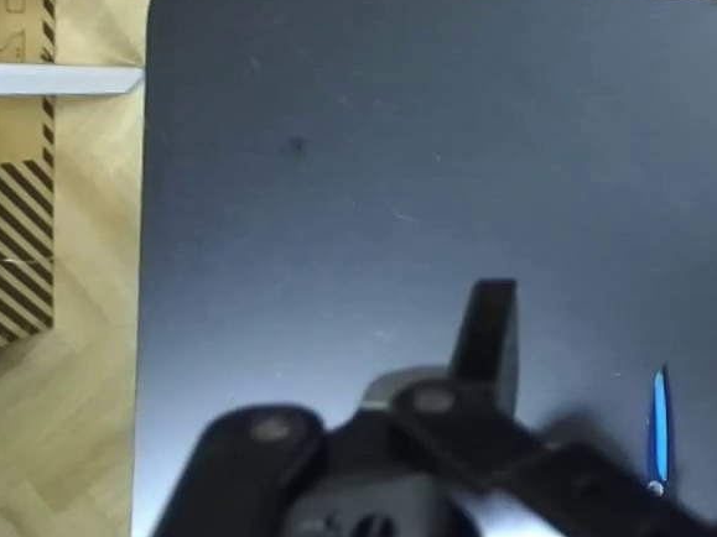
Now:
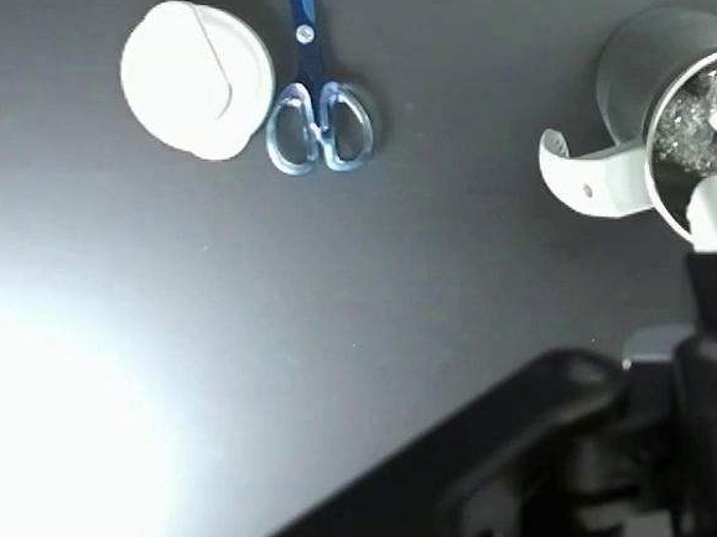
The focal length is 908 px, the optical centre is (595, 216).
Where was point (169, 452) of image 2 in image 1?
out of view
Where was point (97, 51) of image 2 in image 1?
hidden
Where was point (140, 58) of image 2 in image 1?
hidden
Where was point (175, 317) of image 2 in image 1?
out of view
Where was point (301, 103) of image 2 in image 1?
out of view
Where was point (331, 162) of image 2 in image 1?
out of view
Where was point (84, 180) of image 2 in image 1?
out of view
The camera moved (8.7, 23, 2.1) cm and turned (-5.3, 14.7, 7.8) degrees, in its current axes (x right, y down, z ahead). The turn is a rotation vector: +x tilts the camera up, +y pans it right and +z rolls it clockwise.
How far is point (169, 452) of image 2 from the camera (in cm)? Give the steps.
In image 1: out of view, so can't triangulate
Depth ≈ 61.9 cm
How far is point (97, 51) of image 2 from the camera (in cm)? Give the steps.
In image 1: hidden, so can't triangulate
Depth ≈ 54.8 cm
